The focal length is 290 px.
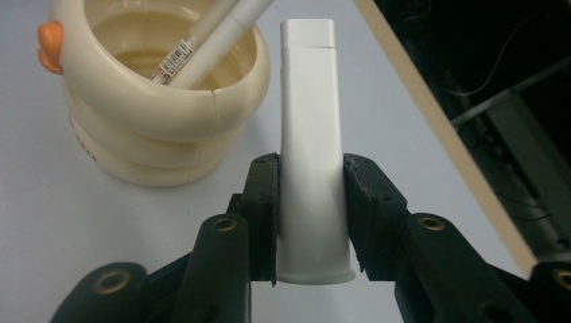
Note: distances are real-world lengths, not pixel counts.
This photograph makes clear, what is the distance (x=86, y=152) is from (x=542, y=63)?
5.306 ft

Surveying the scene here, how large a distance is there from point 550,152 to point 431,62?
2.263ft

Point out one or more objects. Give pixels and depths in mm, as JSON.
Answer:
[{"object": "pens", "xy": [209, 41], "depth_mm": 155}, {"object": "cream holder", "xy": [123, 135], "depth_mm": 138}, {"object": "white tube", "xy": [307, 135], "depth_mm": 87}]

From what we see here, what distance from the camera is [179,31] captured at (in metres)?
0.18

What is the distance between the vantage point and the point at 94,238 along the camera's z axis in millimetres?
170

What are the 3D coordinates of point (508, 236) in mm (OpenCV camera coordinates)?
(305, 103, 396)

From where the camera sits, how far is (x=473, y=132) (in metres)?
1.76

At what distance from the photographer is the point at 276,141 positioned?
260 mm

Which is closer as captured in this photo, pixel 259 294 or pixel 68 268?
pixel 68 268

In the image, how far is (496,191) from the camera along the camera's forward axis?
5.339 feet

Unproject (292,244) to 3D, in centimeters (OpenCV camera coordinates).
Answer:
(0.2, 2.5, 8.8)

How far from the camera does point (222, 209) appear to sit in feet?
0.69

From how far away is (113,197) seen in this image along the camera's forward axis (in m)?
0.18

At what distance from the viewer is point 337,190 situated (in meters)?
0.09

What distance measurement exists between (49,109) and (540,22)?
1630mm

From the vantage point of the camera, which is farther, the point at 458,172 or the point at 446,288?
the point at 458,172

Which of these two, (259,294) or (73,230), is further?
(259,294)

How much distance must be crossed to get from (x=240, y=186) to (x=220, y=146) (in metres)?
0.07
